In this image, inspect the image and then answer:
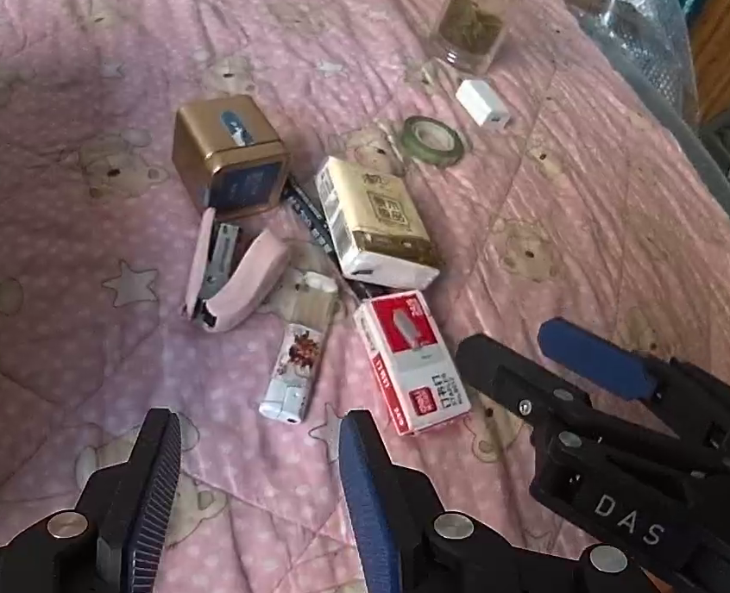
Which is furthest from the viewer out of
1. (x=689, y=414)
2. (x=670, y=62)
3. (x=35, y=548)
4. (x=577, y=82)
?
(x=670, y=62)

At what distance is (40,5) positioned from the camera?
34.2 cm

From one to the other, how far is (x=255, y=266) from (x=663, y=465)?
19.4 centimetres

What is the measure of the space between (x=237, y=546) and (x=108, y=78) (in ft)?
1.018

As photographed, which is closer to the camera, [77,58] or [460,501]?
[460,501]

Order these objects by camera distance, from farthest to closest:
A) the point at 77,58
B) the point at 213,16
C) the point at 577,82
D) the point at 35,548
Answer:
the point at 577,82 > the point at 213,16 > the point at 77,58 > the point at 35,548

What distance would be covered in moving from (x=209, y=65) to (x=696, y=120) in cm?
91.5

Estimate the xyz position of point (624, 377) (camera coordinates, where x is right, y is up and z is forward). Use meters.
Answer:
(0.112, -0.034, 0.207)

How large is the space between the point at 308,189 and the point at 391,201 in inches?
2.27

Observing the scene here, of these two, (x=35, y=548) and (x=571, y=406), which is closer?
(x=35, y=548)

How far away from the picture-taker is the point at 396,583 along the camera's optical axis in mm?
73

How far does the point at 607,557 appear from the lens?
0.073 m

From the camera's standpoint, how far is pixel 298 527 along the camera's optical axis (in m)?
0.212

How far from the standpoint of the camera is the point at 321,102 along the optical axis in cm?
37.9

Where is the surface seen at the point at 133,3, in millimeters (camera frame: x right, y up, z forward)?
(-188, 256, 378)

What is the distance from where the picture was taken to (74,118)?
0.288m

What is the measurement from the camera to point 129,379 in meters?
0.219

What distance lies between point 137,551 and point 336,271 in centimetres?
23.1

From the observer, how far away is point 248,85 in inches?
14.07

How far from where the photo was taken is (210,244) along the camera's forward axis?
0.251 metres

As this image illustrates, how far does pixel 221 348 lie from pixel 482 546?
19.0 centimetres

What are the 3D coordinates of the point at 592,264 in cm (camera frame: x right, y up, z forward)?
(18.0, 2.4, 39.2)

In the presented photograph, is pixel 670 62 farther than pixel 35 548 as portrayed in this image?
Yes
